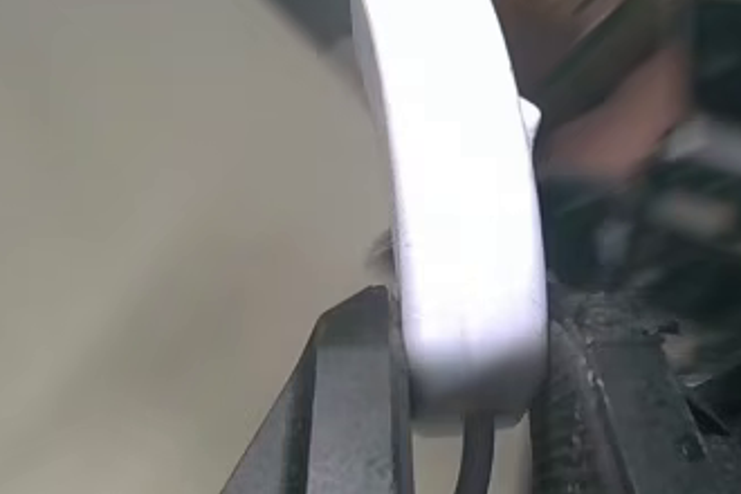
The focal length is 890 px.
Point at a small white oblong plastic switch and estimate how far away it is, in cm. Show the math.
Pixel: (430, 48)
Edge pixels: (395, 178), (530, 156)
Apparent span = √((530 − 395)² + (178 − 156)²) = 137 px
Actual span ≈ 1.4 cm
Distance from the camera = focal length × actual span / apparent span = 890 × 1.4 / 137 = 9.1 cm
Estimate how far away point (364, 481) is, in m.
0.067
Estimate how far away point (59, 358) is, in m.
0.269
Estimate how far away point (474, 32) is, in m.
0.095
